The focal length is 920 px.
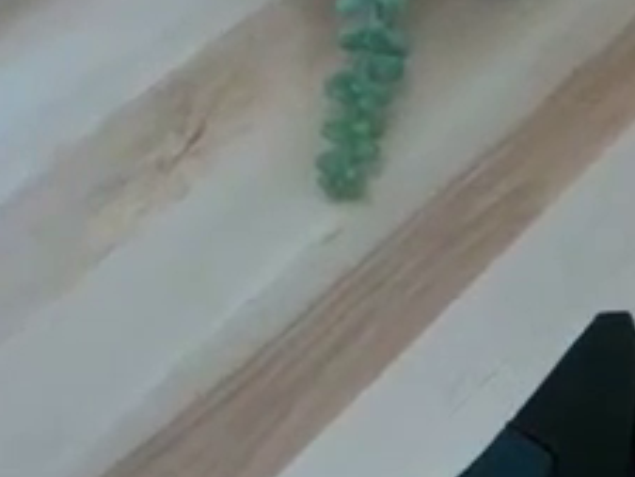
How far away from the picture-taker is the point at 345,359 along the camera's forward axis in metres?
0.249

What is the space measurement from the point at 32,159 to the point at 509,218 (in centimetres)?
15.4

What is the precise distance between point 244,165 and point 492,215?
80 mm

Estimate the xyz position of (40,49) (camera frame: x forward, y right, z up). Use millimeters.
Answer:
(342, -92, 65)

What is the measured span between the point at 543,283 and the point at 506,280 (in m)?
0.010

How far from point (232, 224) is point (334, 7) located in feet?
0.288

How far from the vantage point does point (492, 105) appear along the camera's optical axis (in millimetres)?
278

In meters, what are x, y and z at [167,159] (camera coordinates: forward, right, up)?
(0.301, -0.044, 0.025)

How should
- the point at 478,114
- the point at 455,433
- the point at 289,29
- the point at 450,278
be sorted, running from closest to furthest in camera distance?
the point at 455,433
the point at 450,278
the point at 478,114
the point at 289,29

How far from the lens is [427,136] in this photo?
0.279m

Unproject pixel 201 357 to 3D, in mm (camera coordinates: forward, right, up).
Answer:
(262, -29, -31)

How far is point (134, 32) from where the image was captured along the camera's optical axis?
0.335 metres

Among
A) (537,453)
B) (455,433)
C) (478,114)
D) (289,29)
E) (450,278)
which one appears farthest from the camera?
(289,29)

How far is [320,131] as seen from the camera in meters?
0.291

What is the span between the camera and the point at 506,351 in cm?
23.6

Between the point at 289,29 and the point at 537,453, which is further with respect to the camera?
the point at 289,29

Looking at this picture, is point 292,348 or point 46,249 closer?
point 292,348

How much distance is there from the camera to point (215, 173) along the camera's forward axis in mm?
293

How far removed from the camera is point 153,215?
0.291 m

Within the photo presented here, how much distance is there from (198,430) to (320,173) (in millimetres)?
79

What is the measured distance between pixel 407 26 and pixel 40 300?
0.138 meters

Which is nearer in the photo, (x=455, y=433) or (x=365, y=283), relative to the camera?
(x=455, y=433)

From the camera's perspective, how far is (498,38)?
291mm
